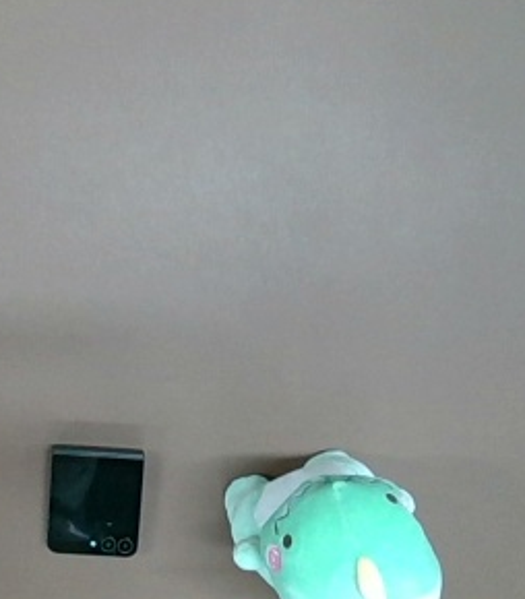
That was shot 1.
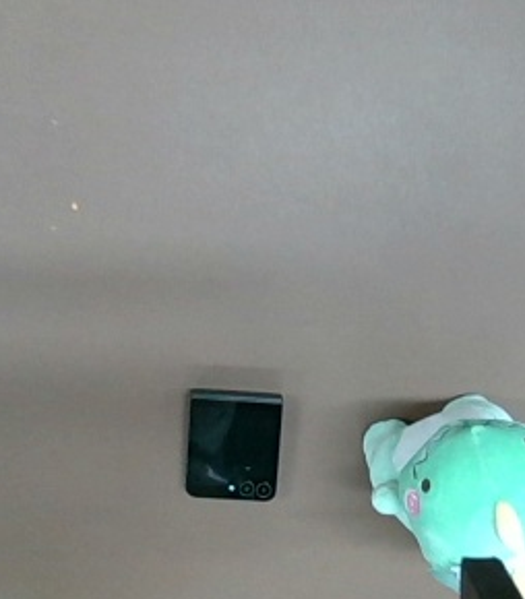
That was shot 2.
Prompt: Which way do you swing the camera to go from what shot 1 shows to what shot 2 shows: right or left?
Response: Left

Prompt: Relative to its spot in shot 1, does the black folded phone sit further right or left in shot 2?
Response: Right

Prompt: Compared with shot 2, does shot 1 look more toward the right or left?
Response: Right

